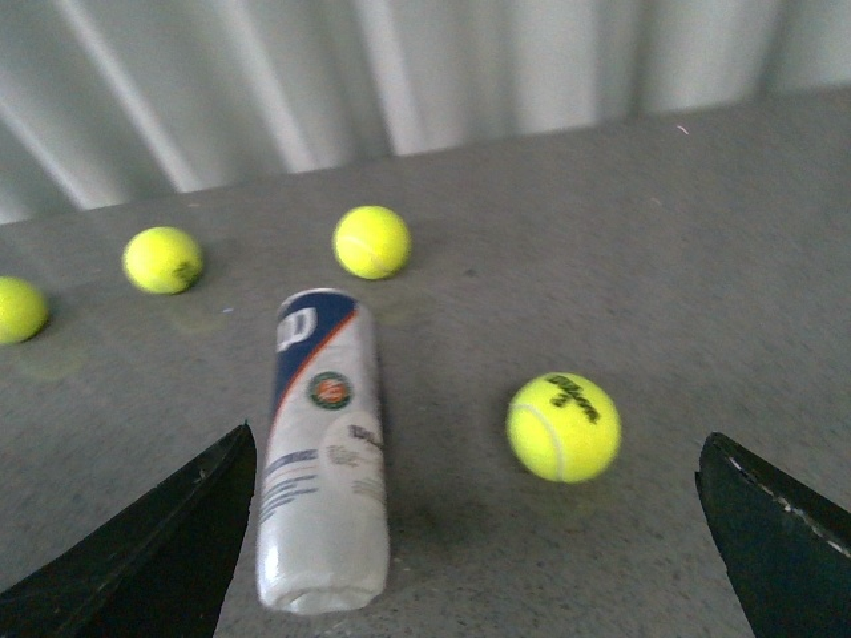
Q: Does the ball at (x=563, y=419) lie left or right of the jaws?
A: right
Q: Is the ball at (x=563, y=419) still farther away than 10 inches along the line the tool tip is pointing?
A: no
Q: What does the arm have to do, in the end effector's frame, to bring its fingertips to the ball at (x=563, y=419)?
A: 2.8 inches right, 5.1 inches down and 6.3 inches forward
